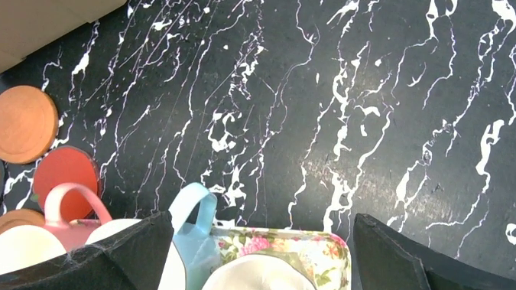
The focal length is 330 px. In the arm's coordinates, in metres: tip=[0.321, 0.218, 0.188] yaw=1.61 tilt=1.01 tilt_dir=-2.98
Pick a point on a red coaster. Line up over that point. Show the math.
Red coaster: at (66, 166)
Going straight down, the gripper lands at: (301, 221)
Gap right in the image ≈ -0.258 m
Gap up in the image ≈ 0.061 m
Image right, in the arm's axes = (cos(yaw), sin(yaw)) = (cos(1.61), sin(1.61)) = (-0.039, 0.999)
Image up, in the arm's axes = (-sin(yaw), cos(yaw)) = (-0.999, -0.039)
Move = gap right · image right + gap up · image up = -0.258 · (-0.039, 0.999) + 0.061 · (-0.999, -0.039) = (-0.051, -0.260) m
Goal = tip + move = (0.321, 0.218) + (-0.051, -0.260) = (0.270, -0.042) m
Distance to move = √((-0.051)² + (-0.260)²) = 0.265 m
Lined up before the move (within 0.02 m)? 0.265 ≥ 0.02, so no
